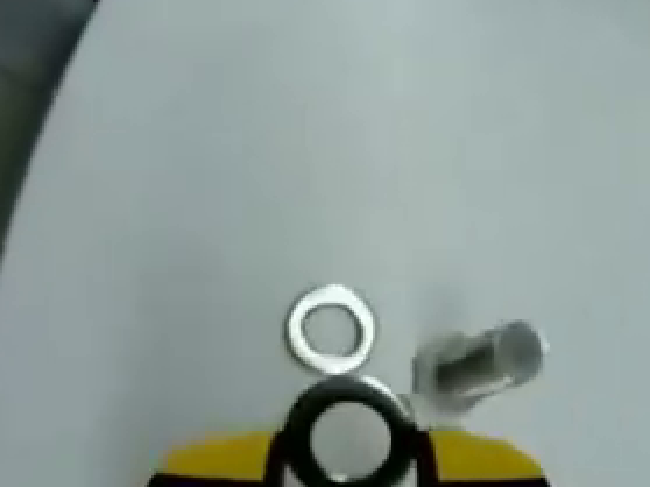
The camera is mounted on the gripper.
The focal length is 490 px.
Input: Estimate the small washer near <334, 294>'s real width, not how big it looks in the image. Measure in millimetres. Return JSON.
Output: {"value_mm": 36}
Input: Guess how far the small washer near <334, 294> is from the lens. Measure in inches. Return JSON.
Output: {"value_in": 7.8}
